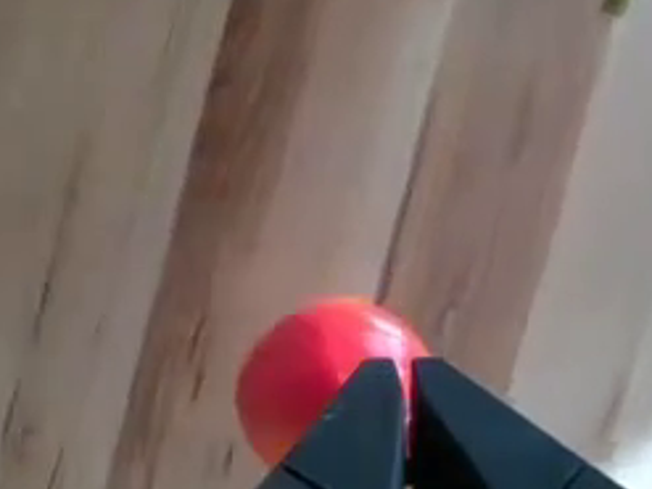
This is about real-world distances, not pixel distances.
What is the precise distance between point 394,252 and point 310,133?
0.100 feet

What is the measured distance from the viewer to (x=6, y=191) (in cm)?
12.0

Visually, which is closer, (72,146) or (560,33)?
(72,146)

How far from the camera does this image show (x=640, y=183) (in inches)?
7.87

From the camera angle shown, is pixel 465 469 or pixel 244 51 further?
pixel 244 51

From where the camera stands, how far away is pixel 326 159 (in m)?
0.15

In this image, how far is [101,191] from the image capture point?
0.13m

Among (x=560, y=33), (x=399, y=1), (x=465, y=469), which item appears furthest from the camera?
(x=560, y=33)

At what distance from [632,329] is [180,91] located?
13.4 centimetres

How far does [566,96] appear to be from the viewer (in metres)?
0.18

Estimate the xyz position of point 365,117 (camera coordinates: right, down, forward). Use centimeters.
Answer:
(0.7, -2.2, 15.1)

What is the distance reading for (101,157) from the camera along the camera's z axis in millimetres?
126

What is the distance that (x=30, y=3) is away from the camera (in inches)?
4.55

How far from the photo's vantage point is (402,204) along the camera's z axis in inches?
6.32

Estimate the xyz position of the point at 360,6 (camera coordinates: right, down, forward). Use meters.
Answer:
(0.006, -0.041, 0.146)

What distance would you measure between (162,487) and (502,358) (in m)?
0.08

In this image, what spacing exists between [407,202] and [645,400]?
102 mm
